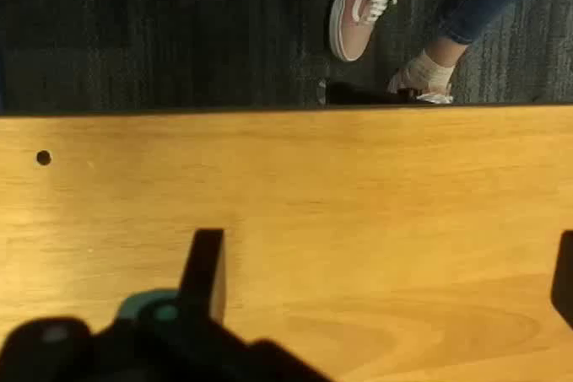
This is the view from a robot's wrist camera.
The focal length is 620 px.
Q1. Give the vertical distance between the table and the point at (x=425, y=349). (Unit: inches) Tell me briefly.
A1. It's 0 inches up.

